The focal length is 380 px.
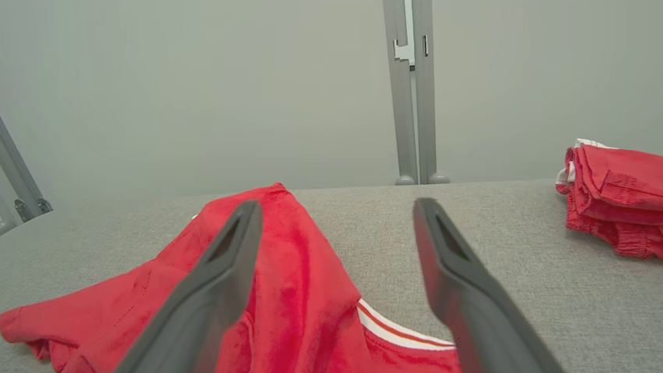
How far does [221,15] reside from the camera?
2.301 ft

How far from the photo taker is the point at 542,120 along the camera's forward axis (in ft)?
2.203

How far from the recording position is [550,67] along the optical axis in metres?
0.630

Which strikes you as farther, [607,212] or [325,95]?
[325,95]

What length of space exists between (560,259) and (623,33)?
487 millimetres

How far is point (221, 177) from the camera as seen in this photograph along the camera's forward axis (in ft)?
2.855

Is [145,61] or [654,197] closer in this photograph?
[654,197]

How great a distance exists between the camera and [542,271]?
297 mm

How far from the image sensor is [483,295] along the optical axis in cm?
7.8

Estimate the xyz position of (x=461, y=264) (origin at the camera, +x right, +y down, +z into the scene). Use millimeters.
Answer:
(29, 17, 85)

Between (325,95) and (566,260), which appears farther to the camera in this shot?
(325,95)

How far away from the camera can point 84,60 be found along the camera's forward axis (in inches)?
31.55

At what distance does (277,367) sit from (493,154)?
0.642m

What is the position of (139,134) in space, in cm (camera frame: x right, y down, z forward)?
(-43.6, -11.7, 86.0)

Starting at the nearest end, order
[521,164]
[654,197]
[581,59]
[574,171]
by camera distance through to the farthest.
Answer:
[654,197], [574,171], [581,59], [521,164]

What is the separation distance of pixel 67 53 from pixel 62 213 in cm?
42.9

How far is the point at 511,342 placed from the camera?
0.068 m

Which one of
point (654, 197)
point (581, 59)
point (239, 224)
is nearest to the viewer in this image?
point (239, 224)

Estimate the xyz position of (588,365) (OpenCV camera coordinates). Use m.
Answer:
(0.150, 0.105, 0.225)

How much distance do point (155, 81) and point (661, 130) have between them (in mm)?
941

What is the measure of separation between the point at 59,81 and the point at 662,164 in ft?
3.477

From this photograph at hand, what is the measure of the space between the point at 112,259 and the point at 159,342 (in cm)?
40.2

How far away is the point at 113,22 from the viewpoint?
0.748 m
